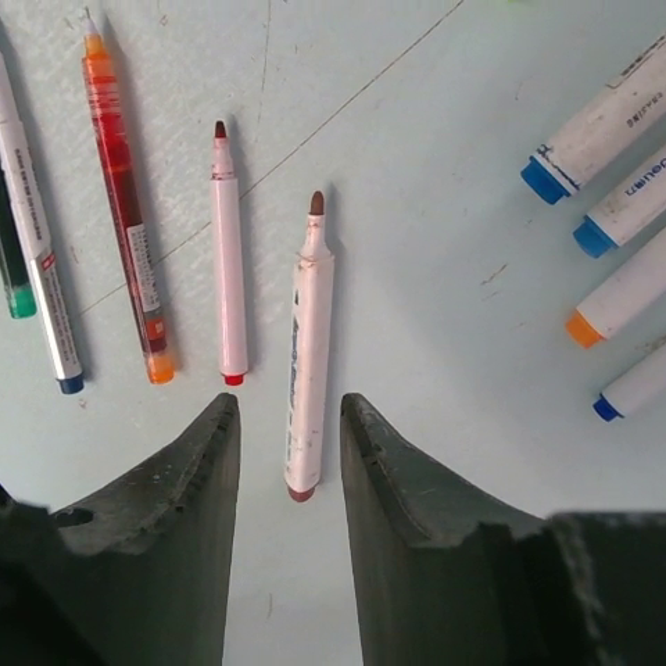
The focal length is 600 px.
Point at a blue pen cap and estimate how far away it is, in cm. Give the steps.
Location: (544, 183)
Opposite edges: (528, 167), (560, 199)
Size in pixels = √((560 − 528)² + (199 − 167)²) = 45 px
True size ≈ 1.2 cm
Distance from the camera = focal length × true size ÷ size in pixels = 600 × 1.2 ÷ 45 = 16.0 cm
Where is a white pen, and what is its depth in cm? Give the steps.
Location: (226, 193)
Opposite edges: (220, 121), (235, 384)
Size in pixels = √((235 − 220)² + (384 − 121)²) = 263 px
True size ≈ 8.7 cm
Distance from the camera = focal length × true size ÷ size in pixels = 600 × 8.7 ÷ 263 = 19.8 cm
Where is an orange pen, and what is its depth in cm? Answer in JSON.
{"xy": [96, 63], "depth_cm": 18.0}
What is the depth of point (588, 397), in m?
0.19
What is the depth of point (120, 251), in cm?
20.1
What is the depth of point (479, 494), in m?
0.09
